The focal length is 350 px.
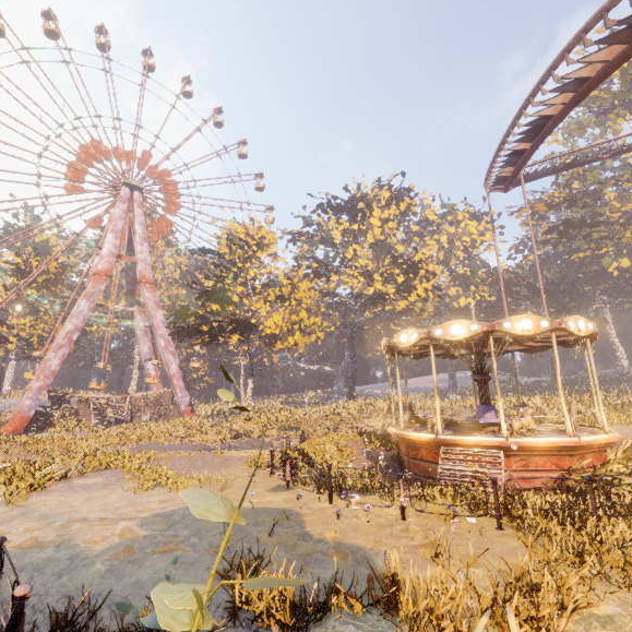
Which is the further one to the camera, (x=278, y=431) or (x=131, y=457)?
(x=278, y=431)

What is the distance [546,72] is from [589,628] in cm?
1417

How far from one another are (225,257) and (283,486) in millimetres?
25682

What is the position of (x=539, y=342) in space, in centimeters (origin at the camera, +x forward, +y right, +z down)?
(1431, 894, 105)

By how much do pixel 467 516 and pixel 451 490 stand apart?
2.39m

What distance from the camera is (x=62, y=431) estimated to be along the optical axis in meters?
28.9

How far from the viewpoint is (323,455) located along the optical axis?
14847 mm

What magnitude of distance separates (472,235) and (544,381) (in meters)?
27.9

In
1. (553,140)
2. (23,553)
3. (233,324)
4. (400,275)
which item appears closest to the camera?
(23,553)

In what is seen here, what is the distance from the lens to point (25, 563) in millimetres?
6229

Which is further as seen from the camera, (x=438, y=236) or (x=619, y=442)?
(x=438, y=236)

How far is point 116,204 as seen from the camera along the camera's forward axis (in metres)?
38.9

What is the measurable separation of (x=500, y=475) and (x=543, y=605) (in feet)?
17.9

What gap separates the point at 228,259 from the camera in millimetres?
32340

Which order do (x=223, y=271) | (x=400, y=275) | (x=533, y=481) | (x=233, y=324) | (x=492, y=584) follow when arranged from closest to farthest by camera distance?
1. (x=492, y=584)
2. (x=533, y=481)
3. (x=233, y=324)
4. (x=223, y=271)
5. (x=400, y=275)

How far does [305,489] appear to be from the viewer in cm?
1013

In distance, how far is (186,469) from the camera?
547 inches

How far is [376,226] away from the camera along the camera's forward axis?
46.0 m

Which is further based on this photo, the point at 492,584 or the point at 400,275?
the point at 400,275

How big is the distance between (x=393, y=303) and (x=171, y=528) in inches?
1551

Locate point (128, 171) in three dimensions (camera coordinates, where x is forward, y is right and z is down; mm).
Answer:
(41090, -22519, -17258)

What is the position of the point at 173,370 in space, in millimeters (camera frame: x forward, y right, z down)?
(37111, -15446, 5869)

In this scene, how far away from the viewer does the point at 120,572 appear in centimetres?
584
